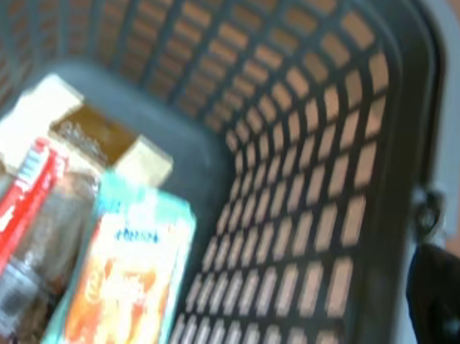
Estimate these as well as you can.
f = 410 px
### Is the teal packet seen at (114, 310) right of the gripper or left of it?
Left.

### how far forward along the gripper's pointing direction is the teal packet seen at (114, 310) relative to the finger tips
Roughly 8.8 centimetres.

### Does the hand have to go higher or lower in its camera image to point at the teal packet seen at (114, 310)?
Down.

